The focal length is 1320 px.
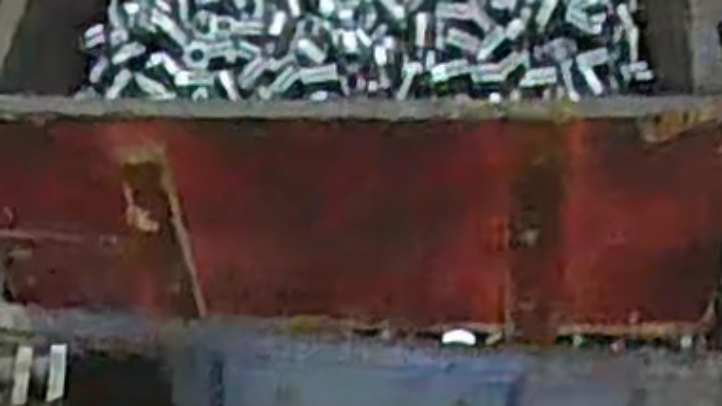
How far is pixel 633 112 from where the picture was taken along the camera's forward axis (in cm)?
55.3

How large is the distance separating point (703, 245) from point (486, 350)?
12.7 centimetres

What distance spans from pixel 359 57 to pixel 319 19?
0.042m

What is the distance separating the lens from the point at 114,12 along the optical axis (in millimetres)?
730

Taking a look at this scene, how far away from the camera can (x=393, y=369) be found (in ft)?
2.296

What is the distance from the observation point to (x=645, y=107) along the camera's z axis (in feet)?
1.806

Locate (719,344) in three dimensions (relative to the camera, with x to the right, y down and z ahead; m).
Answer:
(0.182, 0.072, 0.677)

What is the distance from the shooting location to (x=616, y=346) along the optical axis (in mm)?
675

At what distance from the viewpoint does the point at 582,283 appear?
63.9cm

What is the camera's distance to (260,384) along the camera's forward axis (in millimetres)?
722

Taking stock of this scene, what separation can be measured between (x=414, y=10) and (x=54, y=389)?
26.3cm

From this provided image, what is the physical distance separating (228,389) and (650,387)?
22.7cm

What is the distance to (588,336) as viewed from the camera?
2.201 feet

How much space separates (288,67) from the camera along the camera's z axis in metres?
0.675

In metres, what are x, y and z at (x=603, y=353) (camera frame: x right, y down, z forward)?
(0.124, 0.077, 0.678)

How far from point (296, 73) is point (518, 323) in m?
0.168

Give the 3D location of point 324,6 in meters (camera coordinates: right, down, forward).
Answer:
(-0.019, -0.104, 0.702)
